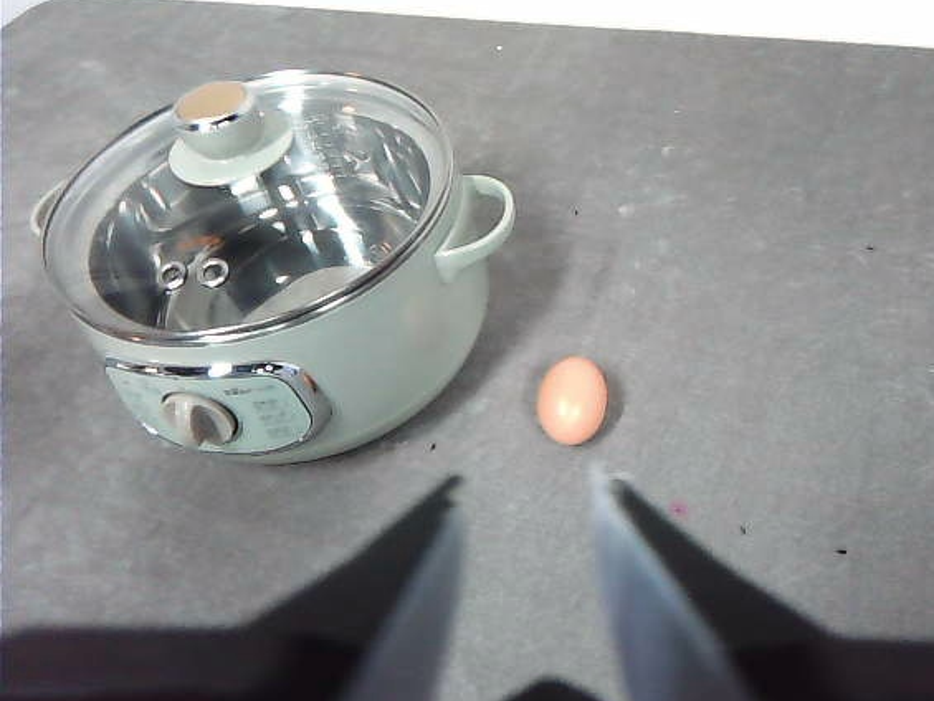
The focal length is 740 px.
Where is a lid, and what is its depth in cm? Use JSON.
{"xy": [252, 204], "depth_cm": 50.5}
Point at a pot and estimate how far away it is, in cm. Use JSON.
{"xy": [266, 257], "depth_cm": 53.2}
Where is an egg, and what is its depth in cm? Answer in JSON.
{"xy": [571, 399], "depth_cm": 44.6}
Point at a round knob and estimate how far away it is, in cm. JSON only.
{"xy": [200, 419], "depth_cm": 39.6}
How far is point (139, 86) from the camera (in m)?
0.79
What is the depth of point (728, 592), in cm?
9.0
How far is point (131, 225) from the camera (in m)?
0.47
